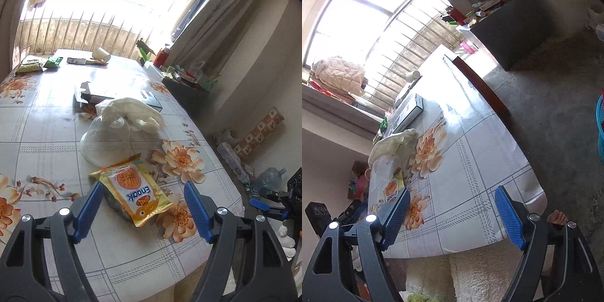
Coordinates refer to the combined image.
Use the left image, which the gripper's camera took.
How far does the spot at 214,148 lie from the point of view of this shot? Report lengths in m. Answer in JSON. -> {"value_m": 1.421}
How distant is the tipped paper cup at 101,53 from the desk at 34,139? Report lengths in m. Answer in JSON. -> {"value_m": 0.628}
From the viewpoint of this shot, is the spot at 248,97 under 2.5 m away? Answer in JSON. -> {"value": true}
